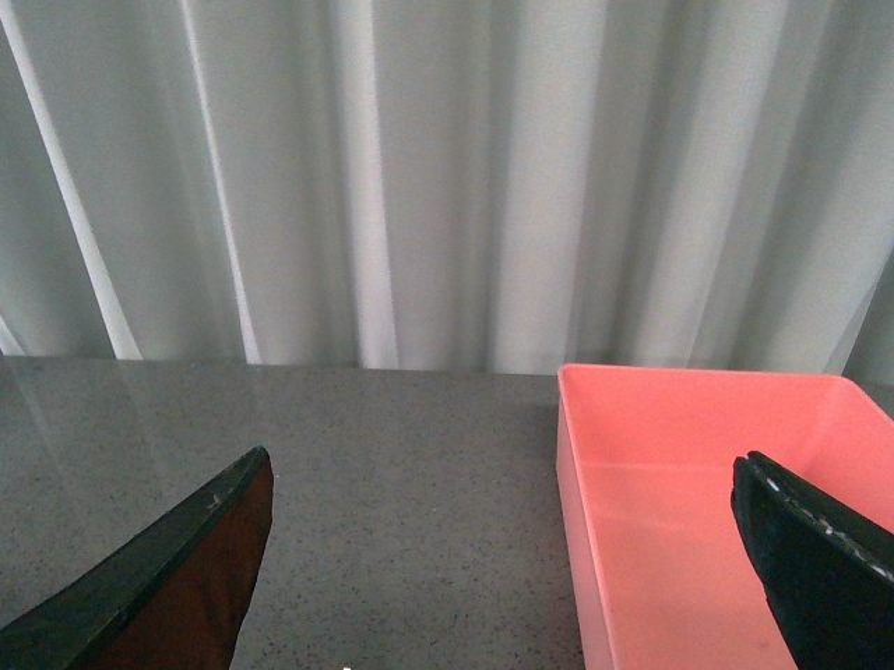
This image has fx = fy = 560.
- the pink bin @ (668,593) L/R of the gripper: right
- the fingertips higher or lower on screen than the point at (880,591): higher
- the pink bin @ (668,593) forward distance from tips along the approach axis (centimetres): 19
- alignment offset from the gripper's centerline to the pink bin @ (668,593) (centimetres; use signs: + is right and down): 16, 30
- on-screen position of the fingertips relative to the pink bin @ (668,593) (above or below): above
